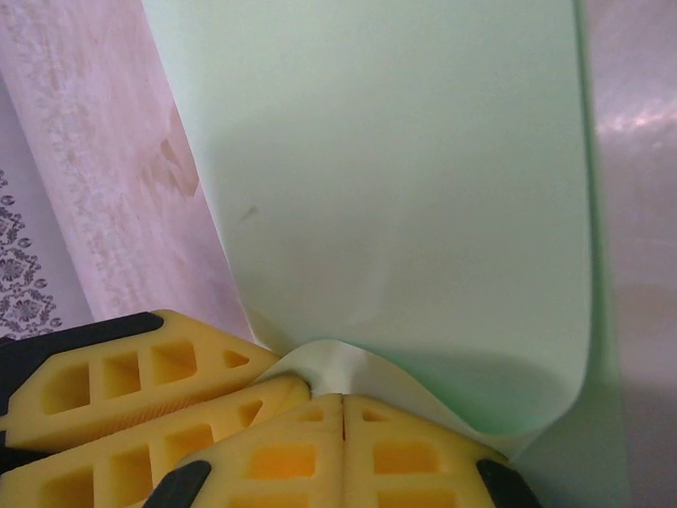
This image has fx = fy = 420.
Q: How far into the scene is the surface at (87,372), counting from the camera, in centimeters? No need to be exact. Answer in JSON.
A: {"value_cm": 10}
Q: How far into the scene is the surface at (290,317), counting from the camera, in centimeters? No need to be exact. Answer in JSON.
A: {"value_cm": 11}
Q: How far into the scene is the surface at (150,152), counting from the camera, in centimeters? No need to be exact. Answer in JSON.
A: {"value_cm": 15}
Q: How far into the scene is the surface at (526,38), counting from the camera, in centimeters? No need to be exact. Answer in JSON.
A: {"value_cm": 4}
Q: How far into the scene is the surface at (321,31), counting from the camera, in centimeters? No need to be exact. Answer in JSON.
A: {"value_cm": 7}
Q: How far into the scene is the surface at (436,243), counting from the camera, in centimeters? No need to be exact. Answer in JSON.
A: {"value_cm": 6}
